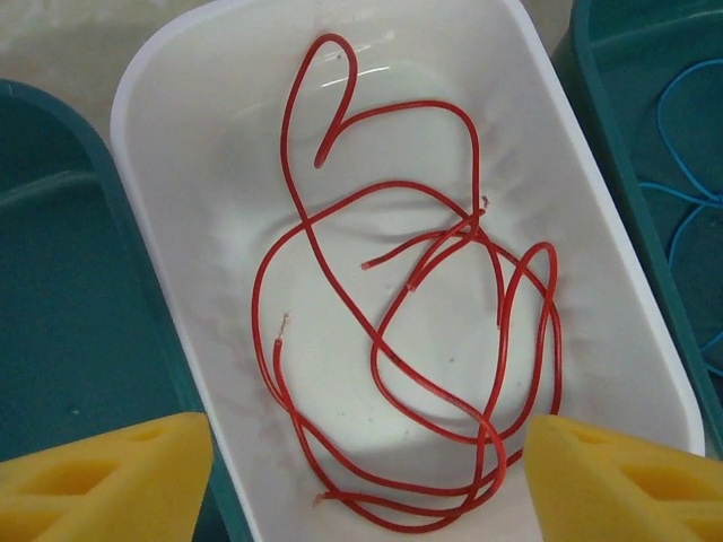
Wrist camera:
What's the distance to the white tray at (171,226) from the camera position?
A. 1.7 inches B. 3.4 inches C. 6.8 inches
C
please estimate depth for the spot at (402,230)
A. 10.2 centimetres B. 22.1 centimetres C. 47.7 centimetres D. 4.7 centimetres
B
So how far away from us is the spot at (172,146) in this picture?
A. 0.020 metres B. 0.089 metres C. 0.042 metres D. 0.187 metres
D
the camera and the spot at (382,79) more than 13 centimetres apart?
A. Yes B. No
A
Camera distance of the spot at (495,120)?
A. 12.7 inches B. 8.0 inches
B
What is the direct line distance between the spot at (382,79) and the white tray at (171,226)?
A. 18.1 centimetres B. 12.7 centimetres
B
